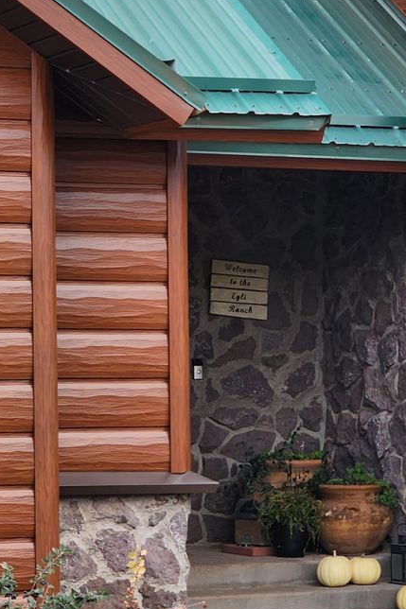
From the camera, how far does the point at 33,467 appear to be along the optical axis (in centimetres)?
765

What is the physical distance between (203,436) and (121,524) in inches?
135

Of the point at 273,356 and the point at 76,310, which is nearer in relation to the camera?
the point at 76,310

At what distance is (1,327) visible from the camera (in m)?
7.66

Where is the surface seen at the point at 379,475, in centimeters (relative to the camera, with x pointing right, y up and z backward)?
(133, -128, -1151)

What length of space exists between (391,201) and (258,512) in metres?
2.49

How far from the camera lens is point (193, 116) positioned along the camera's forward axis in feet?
25.2

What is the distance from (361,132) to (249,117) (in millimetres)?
1724

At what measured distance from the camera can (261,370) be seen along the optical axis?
1213cm

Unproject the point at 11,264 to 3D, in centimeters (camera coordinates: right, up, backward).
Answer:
(-96, 20, -768)

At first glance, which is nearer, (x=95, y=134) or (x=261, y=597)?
(x=95, y=134)

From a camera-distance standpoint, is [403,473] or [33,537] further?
[403,473]

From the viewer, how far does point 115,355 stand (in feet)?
28.5

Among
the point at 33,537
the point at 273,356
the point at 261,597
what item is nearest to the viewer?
the point at 33,537

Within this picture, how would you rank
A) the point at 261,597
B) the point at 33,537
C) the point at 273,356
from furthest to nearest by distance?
the point at 273,356
the point at 261,597
the point at 33,537

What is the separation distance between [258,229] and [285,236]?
0.24 meters

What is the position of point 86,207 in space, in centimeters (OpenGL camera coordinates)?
(-67, 56, -872)

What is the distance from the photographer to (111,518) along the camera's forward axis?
28.0 ft

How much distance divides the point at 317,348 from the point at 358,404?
703 millimetres

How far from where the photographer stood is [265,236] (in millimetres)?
12158

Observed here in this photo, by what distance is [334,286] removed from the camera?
12.1m

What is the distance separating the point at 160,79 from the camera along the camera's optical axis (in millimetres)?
7343

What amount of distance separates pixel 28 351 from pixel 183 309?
4.24 ft
